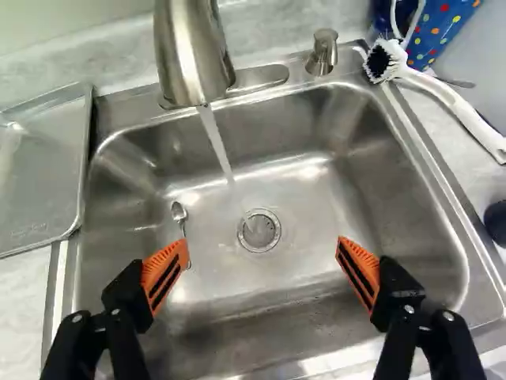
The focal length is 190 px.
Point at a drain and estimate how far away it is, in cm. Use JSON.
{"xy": [261, 241], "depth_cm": 48.5}
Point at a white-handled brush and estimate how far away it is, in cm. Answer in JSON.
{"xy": [385, 63], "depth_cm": 31.6}
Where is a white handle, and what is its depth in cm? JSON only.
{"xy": [457, 106], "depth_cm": 30.4}
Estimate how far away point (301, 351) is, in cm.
24.1
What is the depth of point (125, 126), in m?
0.363
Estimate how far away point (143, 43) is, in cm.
34.4
